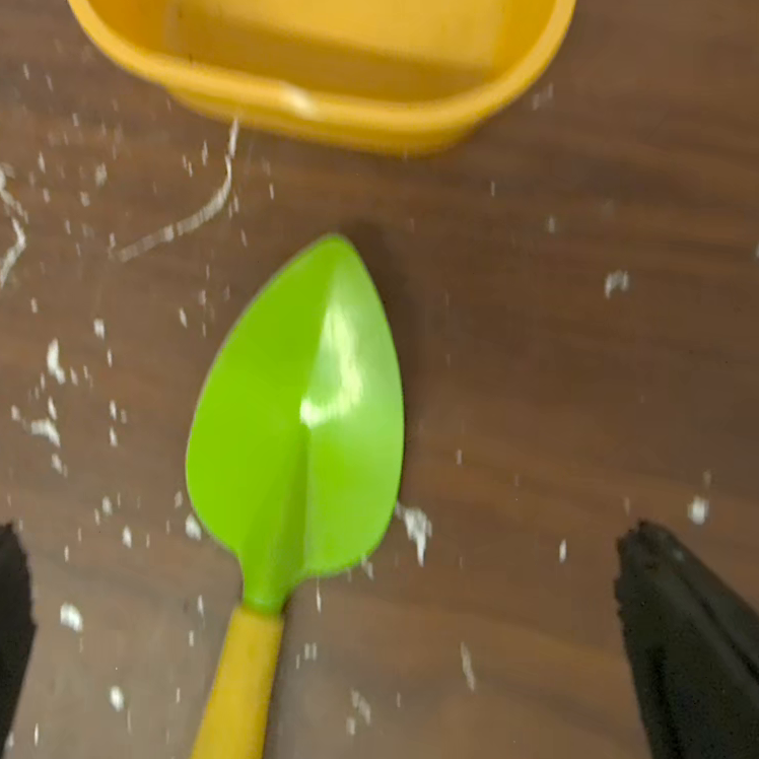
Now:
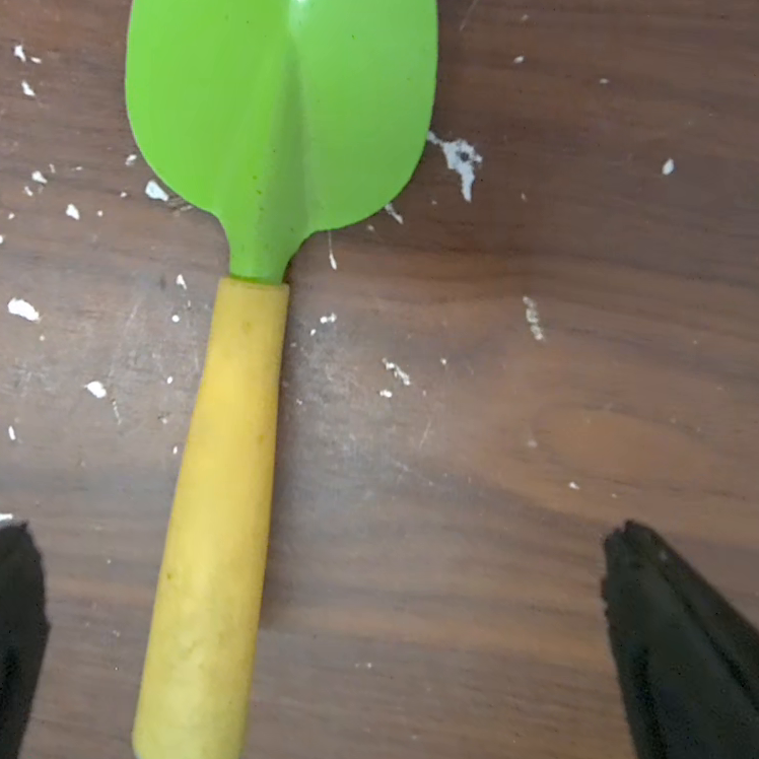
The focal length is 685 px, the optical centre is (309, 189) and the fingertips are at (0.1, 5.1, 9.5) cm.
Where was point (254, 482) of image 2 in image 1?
out of view
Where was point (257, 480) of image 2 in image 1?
out of view
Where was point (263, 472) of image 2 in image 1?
out of view
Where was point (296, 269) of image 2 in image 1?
[291, 606]
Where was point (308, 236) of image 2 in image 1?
[303, 579]
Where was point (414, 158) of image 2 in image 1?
[384, 522]
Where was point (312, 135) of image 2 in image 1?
[313, 495]
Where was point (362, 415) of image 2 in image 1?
[330, 746]
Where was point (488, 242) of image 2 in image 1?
[435, 598]
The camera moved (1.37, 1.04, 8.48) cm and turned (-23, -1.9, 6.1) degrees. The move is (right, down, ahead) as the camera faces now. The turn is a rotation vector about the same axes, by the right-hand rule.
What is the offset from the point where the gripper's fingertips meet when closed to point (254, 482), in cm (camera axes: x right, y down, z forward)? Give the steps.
Match in image 1: out of view, so can't triangulate
Depth: about 15.8 cm
Right of the camera: about -1.3 cm
Down from the camera: about 6.3 cm
From the fingertips = (right, down, depth) - fingertips = (-1.3, 6.3, 15.8) - (0.1, 5.1, 9.5) = (-1.4, 1.2, 6.3) cm
If I closed now, would that point be between the fingertips? no
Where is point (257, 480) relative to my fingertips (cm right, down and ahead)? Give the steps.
Match in image 1: out of view, so can't triangulate
Depth: about 15.9 cm
Right of the camera: about -1.2 cm
Down from the camera: about 6.3 cm
From the fingertips = (right, down, depth) - fingertips = (-1.2, 6.3, 15.9) - (0.1, 5.1, 9.5) = (-1.3, 1.2, 6.4) cm
If I closed now, would that point be between the fingertips? no
